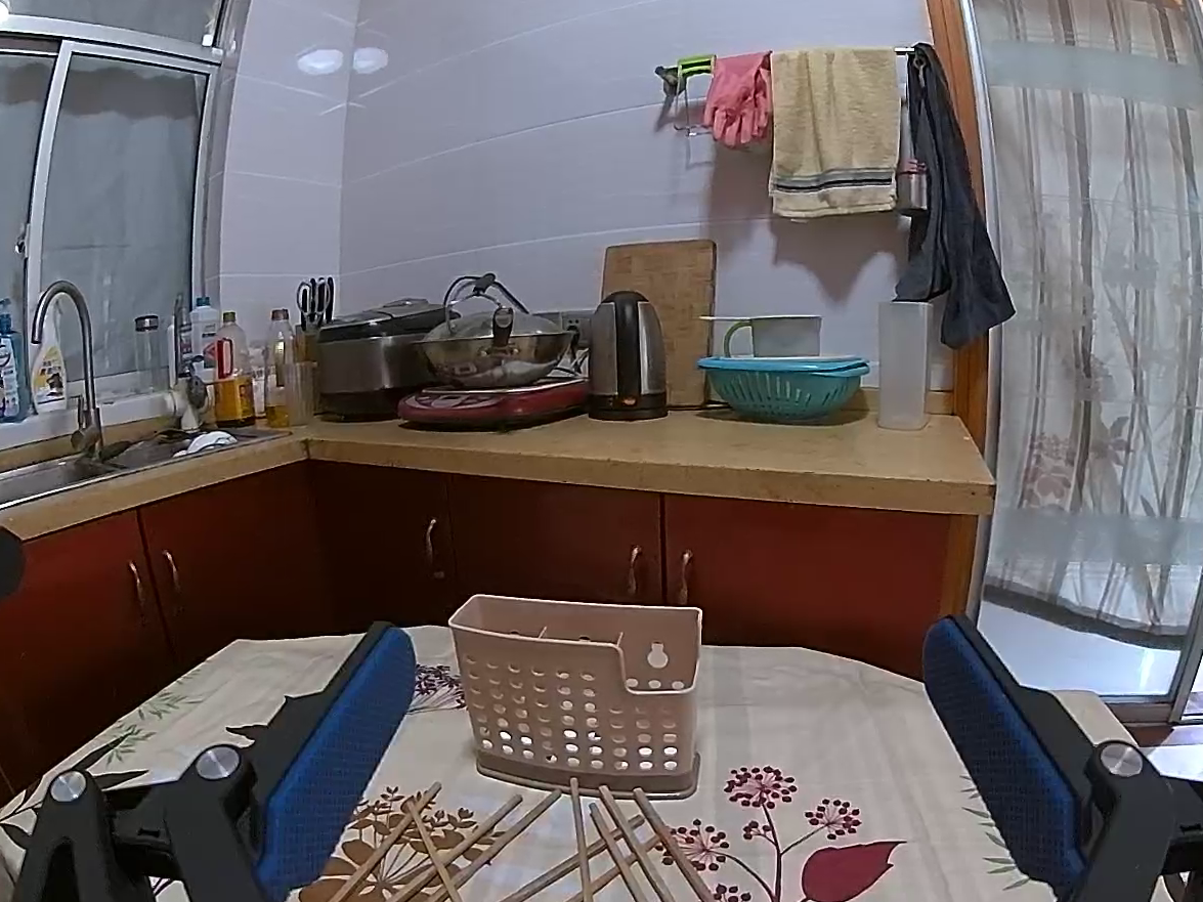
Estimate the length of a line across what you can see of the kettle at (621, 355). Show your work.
Actual span: about 13.4 cm
Edge pixels: (590, 355), (664, 355)
Span in pixels = 664 - 590 = 74 px
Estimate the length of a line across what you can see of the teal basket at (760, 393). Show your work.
Actual span: about 24.2 cm
Edge pixels: (712, 389), (853, 394)
Span in pixels = sqrt((853 - 712)^2 + (394 - 389)^2) = 141 px
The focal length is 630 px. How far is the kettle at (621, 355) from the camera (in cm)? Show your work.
Distance = focal length * actual span / span in pixels = 630 * 13.4 / 74 = 114.1 cm
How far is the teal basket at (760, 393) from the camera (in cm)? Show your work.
Distance = focal length * actual span / span in pixels = 630 * 24.2 / 141 = 108.1 cm
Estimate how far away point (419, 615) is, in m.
1.006
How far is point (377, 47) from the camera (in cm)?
150.4
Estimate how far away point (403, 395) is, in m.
1.208
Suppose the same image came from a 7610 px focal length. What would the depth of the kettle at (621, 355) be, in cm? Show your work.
Distance = focal length * actual span / span in pixels = 7610 * 13.4 / 74 = 1378.0 cm
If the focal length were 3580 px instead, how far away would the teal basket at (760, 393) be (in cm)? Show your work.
Distance = focal length * actual span / span in pixels = 3580 * 24.2 / 141 = 614.4 cm
